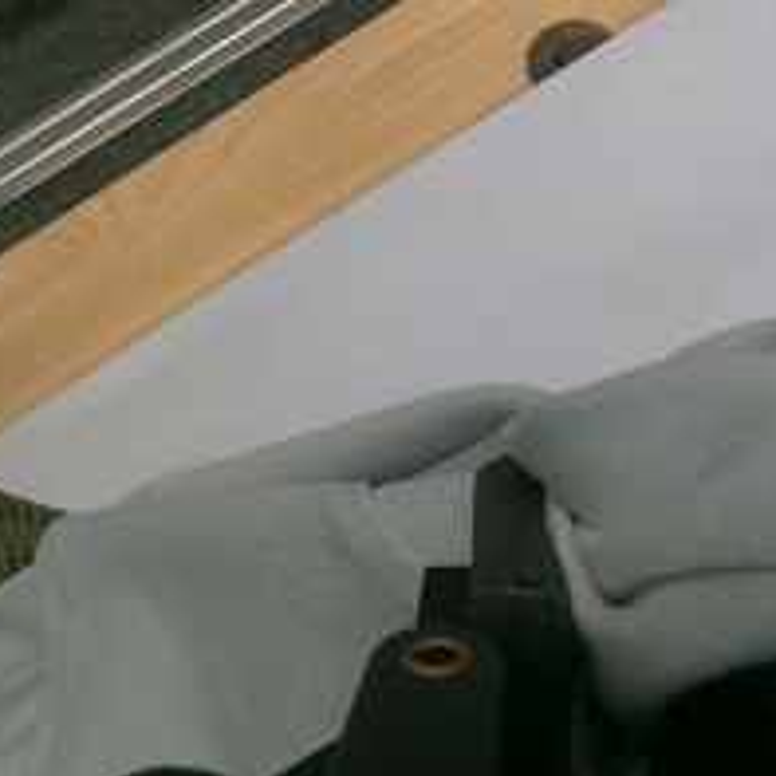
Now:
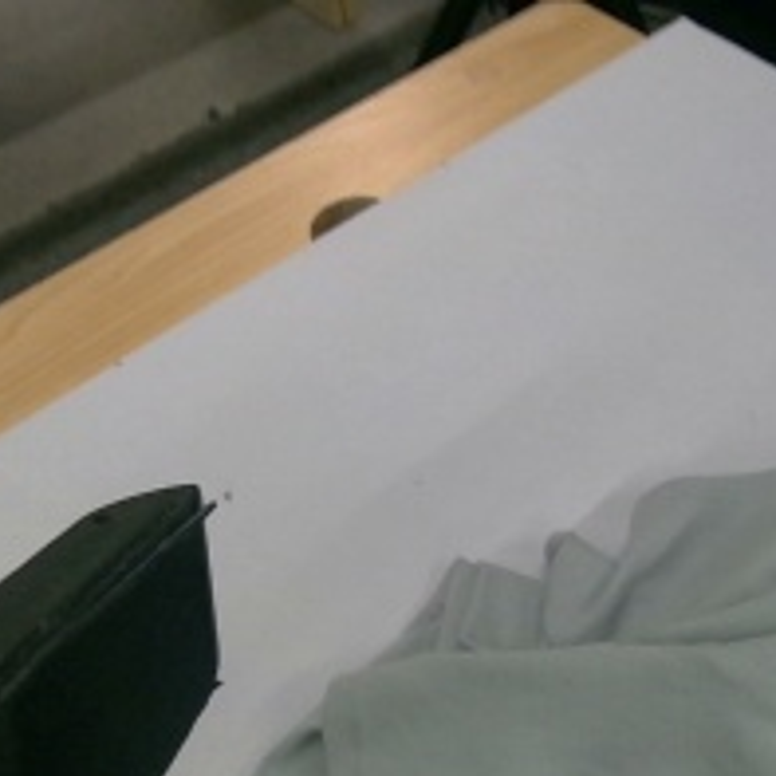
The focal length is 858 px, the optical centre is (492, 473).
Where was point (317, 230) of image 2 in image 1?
[540, 63]
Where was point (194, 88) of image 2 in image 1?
out of view
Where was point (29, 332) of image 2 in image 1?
[246, 153]
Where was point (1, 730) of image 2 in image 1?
on the gripper
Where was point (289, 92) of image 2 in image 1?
out of view
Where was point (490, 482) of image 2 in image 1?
hidden
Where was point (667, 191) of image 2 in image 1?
out of view
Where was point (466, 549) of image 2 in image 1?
hidden
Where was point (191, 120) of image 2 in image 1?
out of view
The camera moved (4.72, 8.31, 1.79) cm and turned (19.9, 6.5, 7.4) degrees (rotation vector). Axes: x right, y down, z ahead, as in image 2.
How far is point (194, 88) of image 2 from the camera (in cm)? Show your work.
Same point in image 1: out of view, so can't triangulate
Estimated depth ≈ 142.0 cm
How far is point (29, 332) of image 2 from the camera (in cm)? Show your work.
Same point in image 1: (246, 153)
Lens distortion: small
With the camera's turn undone = (246, 153) rotated by (-19.9, -6.5, -7.4) degrees = (134, 497)
Parallax in y = 497 − 332 = 165 px
Pixels from centre = 497 − 473 = 24 px
Depth = (focal length × move down − pixels from centre × move ahead) / parallax = (858 × 8.31 − 24 × 1.79) / 165 = (7129.98 − 42.96) / 165 = 7087.02 / 165 = 43.0 cm
